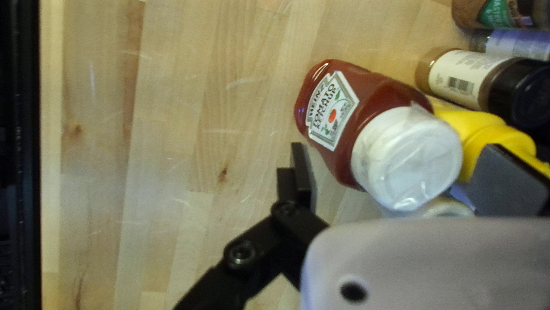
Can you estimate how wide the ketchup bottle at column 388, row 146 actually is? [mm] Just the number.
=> 69
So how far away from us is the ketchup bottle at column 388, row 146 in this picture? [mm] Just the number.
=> 148
